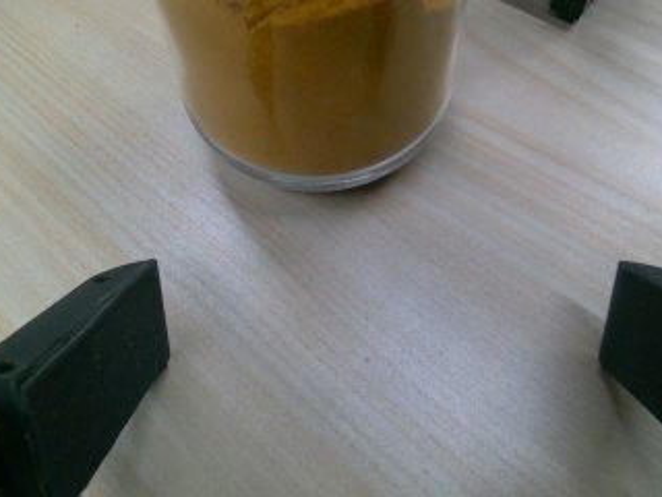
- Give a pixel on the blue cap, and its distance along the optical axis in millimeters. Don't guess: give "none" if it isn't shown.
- none
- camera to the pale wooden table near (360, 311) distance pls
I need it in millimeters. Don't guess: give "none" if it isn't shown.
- about 117 millimetres
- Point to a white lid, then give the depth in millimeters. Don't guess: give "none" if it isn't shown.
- none
